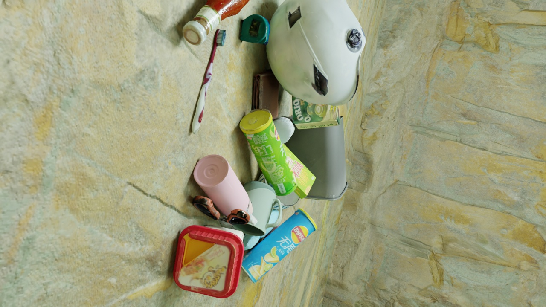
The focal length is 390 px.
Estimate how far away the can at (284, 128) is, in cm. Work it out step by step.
Opposite edges: (278, 117), (288, 141)
True size across the line of sight ≈ 6.4 cm
Size in pixels = √((288 - 278)² + (141 - 117)²) = 26 px
Distance from the camera = focal length × true size / size in pixels = 390 × 6.4 / 26 = 96.0 cm
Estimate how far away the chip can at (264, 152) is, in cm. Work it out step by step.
Opposite edges: (250, 111), (291, 193)
True size across the line of sight ≈ 20.6 cm
Size in pixels = √((291 - 250)² + (193 - 111)²) = 92 px
Distance from the camera = focal length × true size / size in pixels = 390 × 20.6 / 92 = 87.3 cm
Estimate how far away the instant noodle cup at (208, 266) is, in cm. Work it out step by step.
Opposite edges: (214, 228), (202, 294)
True size across the line of sight ≈ 12.3 cm
Size in pixels = √((214 - 202)² + (294 - 228)²) = 67 px
Distance from the camera = focal length × true size / size in pixels = 390 × 12.3 / 67 = 71.6 cm
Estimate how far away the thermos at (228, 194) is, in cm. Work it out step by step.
Opposite edges: (205, 156), (251, 225)
True size across the line of sight ≈ 16.0 cm
Size in pixels = √((251 - 205)² + (225 - 156)²) = 83 px
Distance from the camera = focal length × true size / size in pixels = 390 × 16.0 / 83 = 75.2 cm
